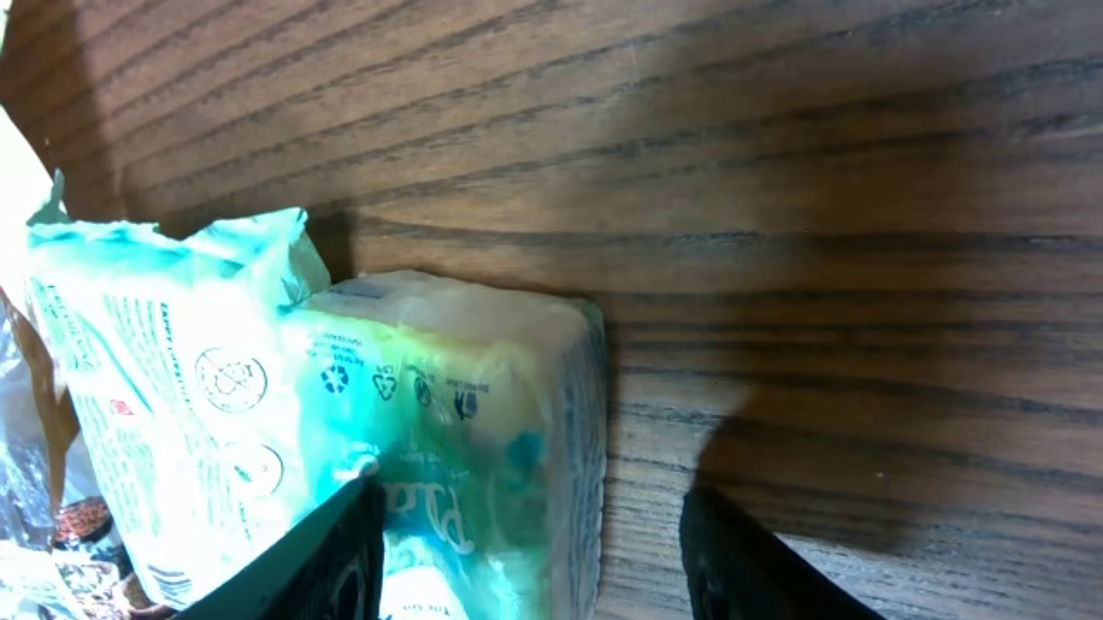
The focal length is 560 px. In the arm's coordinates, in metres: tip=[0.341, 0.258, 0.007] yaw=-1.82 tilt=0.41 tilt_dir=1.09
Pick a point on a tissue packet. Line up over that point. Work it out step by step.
Tissue packet: at (450, 369)
Where the gripper would land: (545, 512)
Offset right in the image ≈ -0.011 m
Offset up in the image ≈ 0.029 m
Image right, in the arm's axes = (cos(yaw), sin(yaw)) = (cos(-1.82), sin(-1.82)) = (-0.247, -0.969)
Image up, in the arm's axes = (-sin(yaw), cos(yaw)) = (0.969, -0.247)
Move = offset right × image right + offset up × image up = -0.011 × (-0.247, -0.969) + 0.029 × (0.969, -0.247) = (0.031, 0.003) m
Goal = tip + move = (0.341, 0.258) + (0.031, 0.003) = (0.372, 0.261) m
Distance to move = √(0.031² + 0.003²) = 0.031 m
Lined up to begin with (within 0.02 m)? 0.031 ≥ 0.02, so no
